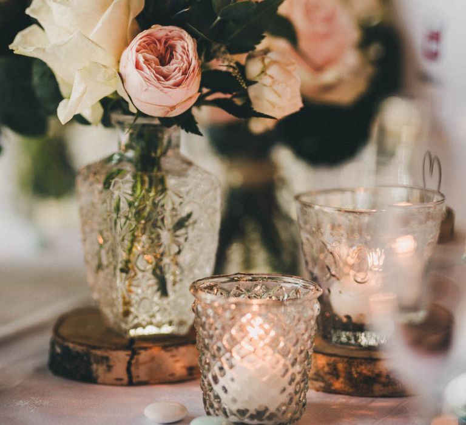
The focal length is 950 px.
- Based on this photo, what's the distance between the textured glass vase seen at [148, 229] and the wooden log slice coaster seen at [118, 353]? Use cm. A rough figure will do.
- 7 cm
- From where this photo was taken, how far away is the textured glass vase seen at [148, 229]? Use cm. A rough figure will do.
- 56 cm
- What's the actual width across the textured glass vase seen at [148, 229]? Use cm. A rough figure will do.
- 8 cm
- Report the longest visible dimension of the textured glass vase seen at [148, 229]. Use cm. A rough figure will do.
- 13 cm
